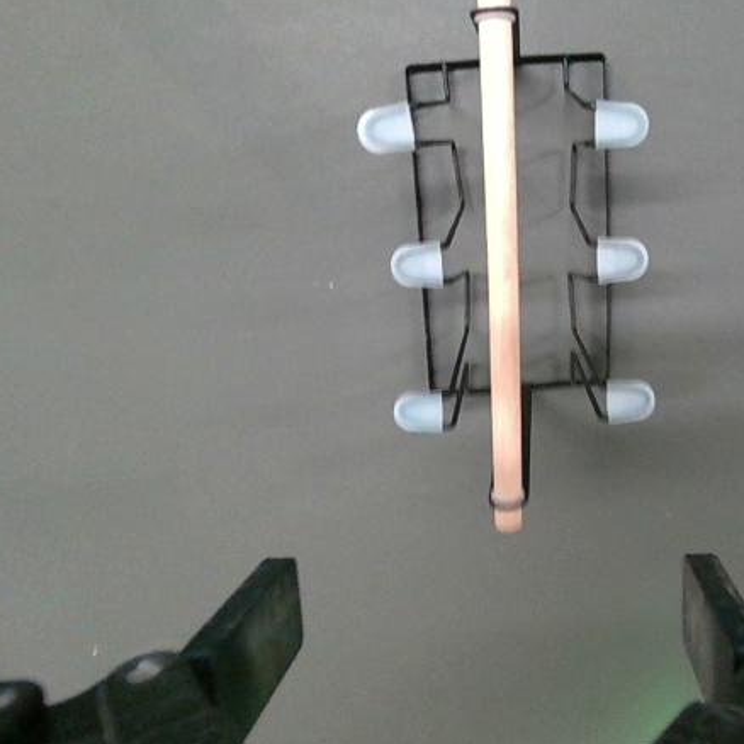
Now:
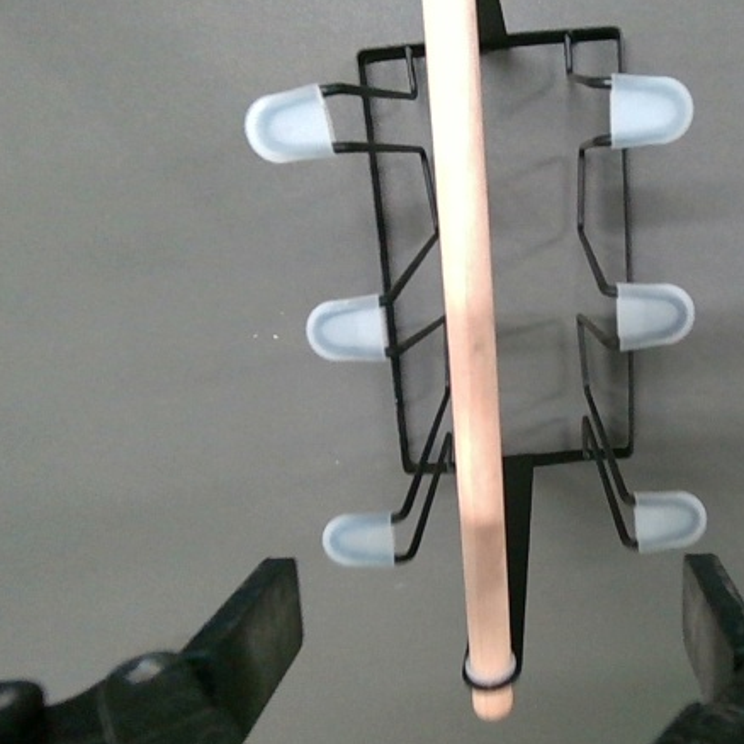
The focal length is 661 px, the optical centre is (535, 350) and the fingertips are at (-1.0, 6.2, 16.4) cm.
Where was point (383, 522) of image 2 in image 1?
[435, 398]
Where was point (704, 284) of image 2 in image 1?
[665, 250]
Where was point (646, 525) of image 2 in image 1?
[614, 404]
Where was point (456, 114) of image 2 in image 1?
[499, 149]
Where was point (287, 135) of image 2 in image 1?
[385, 136]
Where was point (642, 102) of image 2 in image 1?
[617, 120]
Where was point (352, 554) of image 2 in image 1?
[414, 421]
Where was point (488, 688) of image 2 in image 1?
[506, 508]
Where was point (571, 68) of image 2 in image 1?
[567, 84]
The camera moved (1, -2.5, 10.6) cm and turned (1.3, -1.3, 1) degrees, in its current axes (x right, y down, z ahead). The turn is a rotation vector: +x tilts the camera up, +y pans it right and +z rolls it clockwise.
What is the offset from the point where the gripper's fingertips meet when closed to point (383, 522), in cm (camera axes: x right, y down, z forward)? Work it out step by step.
In image 1: (435, 398)
Lens distortion: small
With the camera's turn undone = (435, 398) rotated by (-1.3, 1.3, -1) degrees = (451, 415)
Disparity in y = 415 - 522 = -107 px
Pixels from centre = 415 - 350 = 65 px
Depth = (focal length · move down - pixels from centre · move ahead) / disparity = (661 · (-2.5) - 65 · 10.6) / (-107) = (-1652.5 - 689) / (-107) = -2341.5 / (-107) = 21.9 cm
Right of the camera = (x - centre x) · depth / focal length = (383 - 535) · 21.9 / 661 = -5.0 cm
Down from the camera = (y - centre y) · depth / focal length = (522 - 350) · 21.9 / 661 = 5.7 cm
From the fingertips = (right, down, depth) - fingertips = (-5.0, 5.7, 21.9) - (-1.0, 6.2, 16.4) = (-4.0, -0.5, 5.5) cm
Is that point where the fingertips would close? no
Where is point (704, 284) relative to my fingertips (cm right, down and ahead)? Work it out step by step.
In image 1: (665, 250)
Lens distortion: small
With the camera's turn undone = (665, 250) rotated by (-1.3, 1.3, -1) degrees = (679, 262)
Disparity in x = 679 - 704 = -25 px
Pixels from centre = 679 - 535 = 144 px
Depth = (focal length · move right - pixels from centre · move ahead) / disparity = (661 · 1 - 144 · 10.6) / (-25) = (661 - 1526.4) / (-25) = -865.4 / (-25) = 34.6 cm
Right of the camera = (x - centre x) · depth / focal length = (704 - 535) · 34.6 / 661 = 8.8 cm
Down from the camera = (y - centre y) · depth / focal length = (284 - 350) · 34.6 / 661 = -3.5 cm
From the fingertips = (right, down, depth) - fingertips = (8.8, -3.5, 34.6) - (-1.0, 6.2, 16.4) = (9.8, -9.7, 18.2) cm
Is that point where the fingertips would close? no
